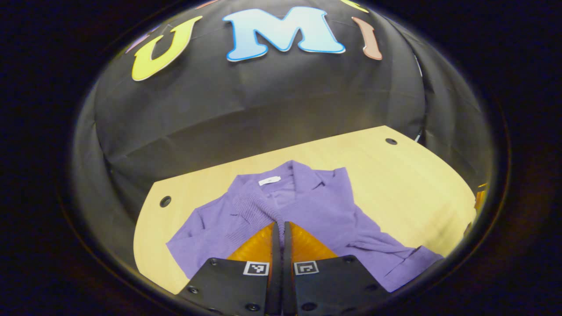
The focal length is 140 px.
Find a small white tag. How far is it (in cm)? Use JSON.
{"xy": [269, 180], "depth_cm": 35.3}
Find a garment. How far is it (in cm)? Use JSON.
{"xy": [316, 206], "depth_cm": 25.2}
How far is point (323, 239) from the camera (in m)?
0.187
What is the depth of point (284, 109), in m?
0.435
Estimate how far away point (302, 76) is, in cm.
37.6
